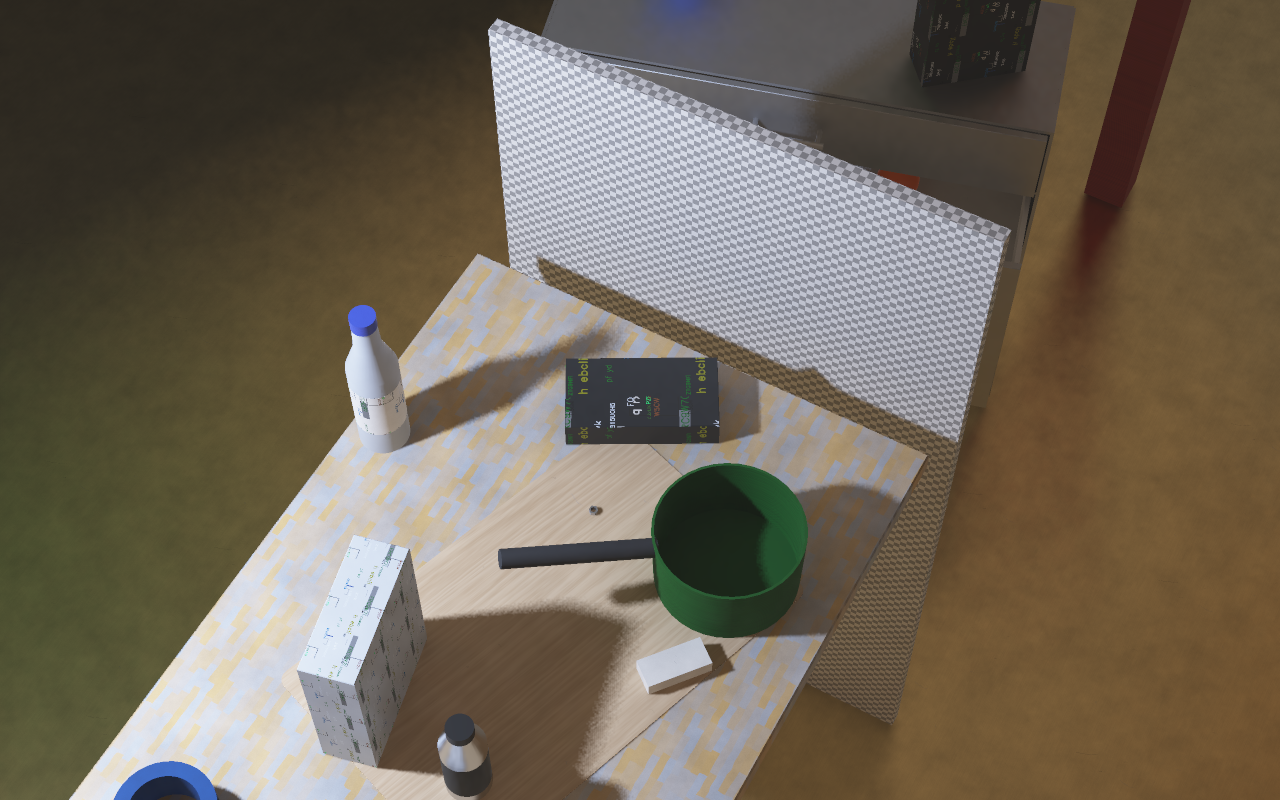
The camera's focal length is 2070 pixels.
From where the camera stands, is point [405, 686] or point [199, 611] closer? Point [405, 686] sits closer.
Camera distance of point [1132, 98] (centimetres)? Roughly 352 cm from the viewpoint.
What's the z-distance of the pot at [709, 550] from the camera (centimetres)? About 233 cm.
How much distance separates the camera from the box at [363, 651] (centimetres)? About 205 cm from the camera.
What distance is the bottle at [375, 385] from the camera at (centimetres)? Roughly 230 cm.
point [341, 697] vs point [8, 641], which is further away Point [8, 641], I'd say.
